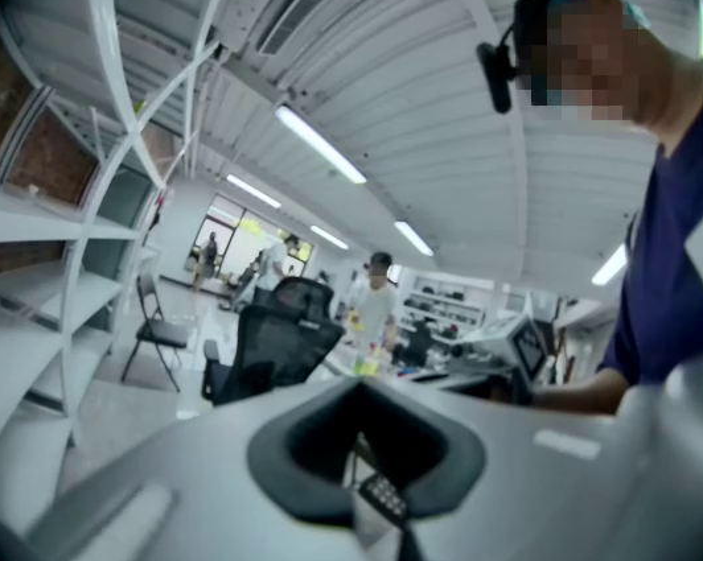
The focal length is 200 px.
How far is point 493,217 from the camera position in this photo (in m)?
2.297

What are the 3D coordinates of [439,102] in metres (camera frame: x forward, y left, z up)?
(1.196, -0.696, 1.437)

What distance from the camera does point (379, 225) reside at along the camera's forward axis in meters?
3.959

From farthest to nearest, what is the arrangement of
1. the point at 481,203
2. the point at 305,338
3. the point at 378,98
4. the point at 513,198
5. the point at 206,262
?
the point at 206,262, the point at 481,203, the point at 513,198, the point at 378,98, the point at 305,338

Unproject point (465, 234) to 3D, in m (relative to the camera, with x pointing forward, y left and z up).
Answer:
(3.027, -1.919, 0.780)

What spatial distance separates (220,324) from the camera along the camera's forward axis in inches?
110.77

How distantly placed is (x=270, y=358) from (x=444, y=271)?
4.105 meters

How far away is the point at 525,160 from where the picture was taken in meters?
1.151

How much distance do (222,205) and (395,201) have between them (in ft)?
12.795

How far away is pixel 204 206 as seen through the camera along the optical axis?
3.879 meters

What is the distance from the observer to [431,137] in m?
1.591

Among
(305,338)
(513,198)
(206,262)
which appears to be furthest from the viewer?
(206,262)

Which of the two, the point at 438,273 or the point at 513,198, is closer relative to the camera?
the point at 513,198

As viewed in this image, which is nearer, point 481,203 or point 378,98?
point 378,98

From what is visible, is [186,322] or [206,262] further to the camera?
[206,262]

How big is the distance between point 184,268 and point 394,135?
4850 millimetres

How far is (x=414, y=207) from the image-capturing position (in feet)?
9.549

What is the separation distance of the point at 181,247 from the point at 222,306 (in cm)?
177.0

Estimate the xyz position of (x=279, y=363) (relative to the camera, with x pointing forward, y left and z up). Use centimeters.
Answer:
(85.8, 33.3, -38.5)

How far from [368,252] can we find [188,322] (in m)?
3.742

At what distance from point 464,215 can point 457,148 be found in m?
1.216

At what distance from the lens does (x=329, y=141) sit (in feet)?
5.507

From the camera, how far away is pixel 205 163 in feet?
11.270
